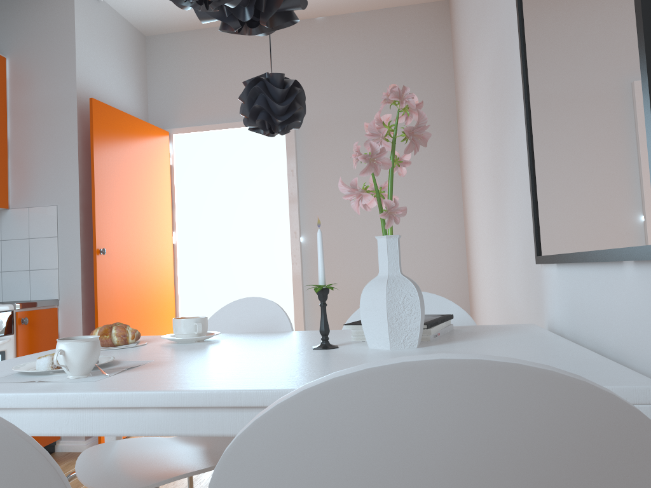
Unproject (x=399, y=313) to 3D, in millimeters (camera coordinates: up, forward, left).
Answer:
(-157, 1163, -188)

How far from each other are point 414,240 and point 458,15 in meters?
1.43

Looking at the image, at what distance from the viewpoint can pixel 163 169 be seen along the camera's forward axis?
4012 millimetres

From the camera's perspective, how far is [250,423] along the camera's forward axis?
473 millimetres

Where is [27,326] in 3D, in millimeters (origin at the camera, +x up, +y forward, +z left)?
(-475, 2996, 1494)

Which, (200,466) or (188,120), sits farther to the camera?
(188,120)

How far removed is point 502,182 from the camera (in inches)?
82.1

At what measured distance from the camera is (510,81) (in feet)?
5.91

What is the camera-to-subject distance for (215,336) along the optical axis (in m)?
1.62

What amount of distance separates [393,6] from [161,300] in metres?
2.59

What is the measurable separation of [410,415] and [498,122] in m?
1.86

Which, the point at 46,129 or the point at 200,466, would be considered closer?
the point at 200,466

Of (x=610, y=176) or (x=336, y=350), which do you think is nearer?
(x=610, y=176)

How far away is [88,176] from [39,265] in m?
0.59

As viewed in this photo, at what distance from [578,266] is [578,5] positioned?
0.51m

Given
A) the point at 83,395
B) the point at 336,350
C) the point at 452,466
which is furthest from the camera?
the point at 336,350

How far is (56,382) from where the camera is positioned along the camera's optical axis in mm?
981

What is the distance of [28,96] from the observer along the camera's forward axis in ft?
11.1

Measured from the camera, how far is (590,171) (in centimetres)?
103

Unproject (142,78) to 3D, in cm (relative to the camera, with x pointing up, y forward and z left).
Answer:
(118, 416, 123)

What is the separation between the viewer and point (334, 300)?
389cm

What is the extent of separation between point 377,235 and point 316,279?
52 centimetres

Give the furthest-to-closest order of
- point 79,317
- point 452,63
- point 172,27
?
point 172,27, point 452,63, point 79,317
